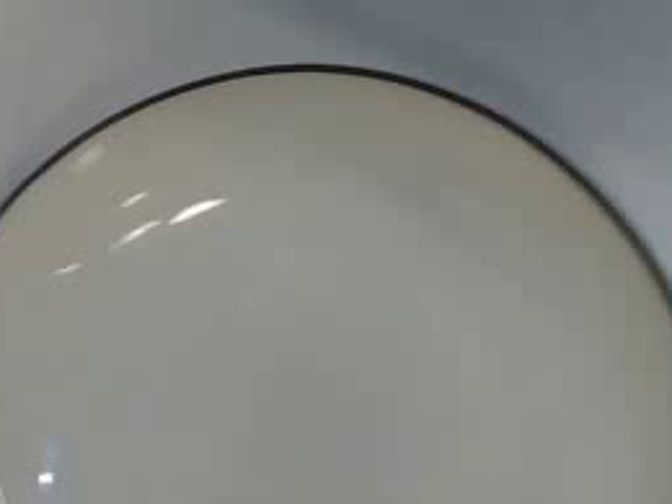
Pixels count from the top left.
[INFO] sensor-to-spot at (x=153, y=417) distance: 0.381m
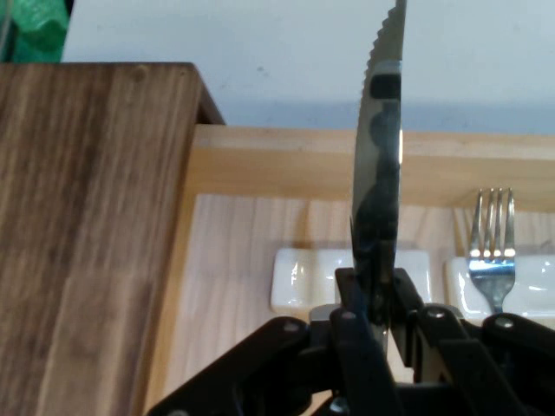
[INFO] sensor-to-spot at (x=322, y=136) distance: 0.311m
